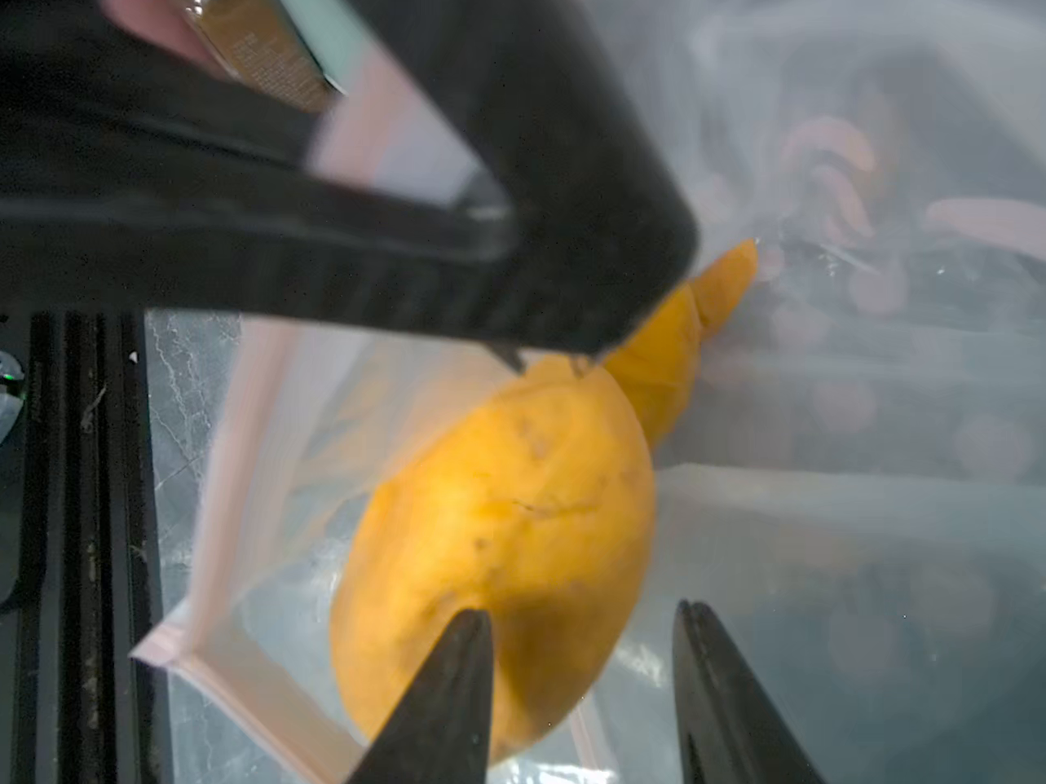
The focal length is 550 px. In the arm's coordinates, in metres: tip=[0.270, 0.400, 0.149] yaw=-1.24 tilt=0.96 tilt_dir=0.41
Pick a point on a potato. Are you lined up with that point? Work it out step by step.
Potato: pixel (509, 511)
Where the gripper would land if it went straight down: (587, 631)
Offset right in the picture ≈ -0.012 m
Offset up in the picture ≈ 0.017 m
Picture right, in the arm's axes = (cos(yaw), sin(yaw)) = (cos(-1.24), sin(-1.24)) = (0.325, -0.946)
Picture up, in the arm's axes = (-sin(yaw), cos(yaw)) = (0.946, 0.325)
Move = offset right · picture right + offset up · picture up = -0.012 · (0.325, -0.946) + 0.017 · (0.946, 0.325) = (0.012, 0.017) m
New position = tip + move = (0.270, 0.400) + (0.012, 0.017) = (0.282, 0.417) m
Length of the move = √(0.012² + 0.017²) = 0.021 m
Lined up (within 0.02 m)? 0.021 ≥ 0.02, so no
